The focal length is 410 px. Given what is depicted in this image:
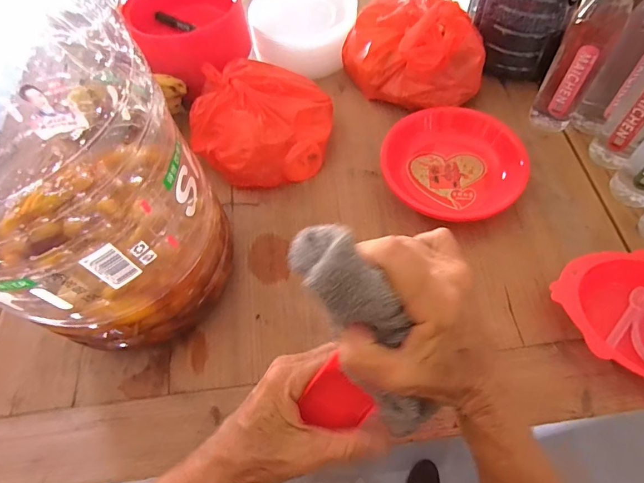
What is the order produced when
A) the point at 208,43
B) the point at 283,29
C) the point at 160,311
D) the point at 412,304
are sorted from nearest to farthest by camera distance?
1. the point at 412,304
2. the point at 160,311
3. the point at 208,43
4. the point at 283,29

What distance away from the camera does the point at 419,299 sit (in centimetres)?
21.1

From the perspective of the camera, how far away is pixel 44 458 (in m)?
0.45

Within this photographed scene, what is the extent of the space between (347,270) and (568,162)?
540 mm

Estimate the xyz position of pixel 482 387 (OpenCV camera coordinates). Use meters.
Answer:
(0.091, 0.083, 0.225)

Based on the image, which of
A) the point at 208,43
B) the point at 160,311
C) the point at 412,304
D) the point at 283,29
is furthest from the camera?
the point at 283,29

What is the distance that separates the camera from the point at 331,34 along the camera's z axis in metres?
0.69

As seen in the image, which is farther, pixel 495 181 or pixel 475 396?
pixel 495 181

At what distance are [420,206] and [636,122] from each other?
0.28 meters

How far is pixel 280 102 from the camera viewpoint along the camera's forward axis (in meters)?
0.57

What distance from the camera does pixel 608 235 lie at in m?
0.52

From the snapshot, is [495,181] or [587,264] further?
[495,181]

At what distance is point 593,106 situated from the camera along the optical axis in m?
0.59

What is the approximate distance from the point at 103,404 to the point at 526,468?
449 mm

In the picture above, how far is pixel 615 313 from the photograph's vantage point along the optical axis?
46.0 cm

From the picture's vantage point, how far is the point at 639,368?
0.43 m

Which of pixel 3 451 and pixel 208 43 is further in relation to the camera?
pixel 208 43

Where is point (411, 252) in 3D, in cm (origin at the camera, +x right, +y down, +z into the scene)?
(4.8, 0.6, 21.6)

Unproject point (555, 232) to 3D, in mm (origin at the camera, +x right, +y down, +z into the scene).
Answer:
(312, -11, 534)

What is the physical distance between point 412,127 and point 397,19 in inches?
7.04

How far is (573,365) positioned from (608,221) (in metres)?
0.21

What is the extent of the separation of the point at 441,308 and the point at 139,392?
408 millimetres

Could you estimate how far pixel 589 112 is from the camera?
60.0 cm
